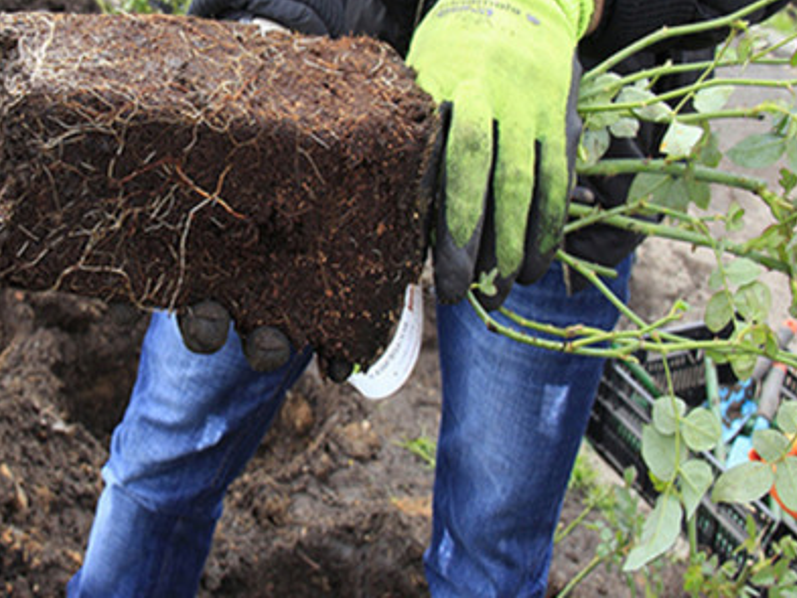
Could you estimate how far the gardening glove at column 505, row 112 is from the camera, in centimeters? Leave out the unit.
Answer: 75.7
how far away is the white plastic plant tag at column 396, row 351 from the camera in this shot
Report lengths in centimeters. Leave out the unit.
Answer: 84.6
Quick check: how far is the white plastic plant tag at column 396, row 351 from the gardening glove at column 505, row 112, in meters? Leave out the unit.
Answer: 0.172
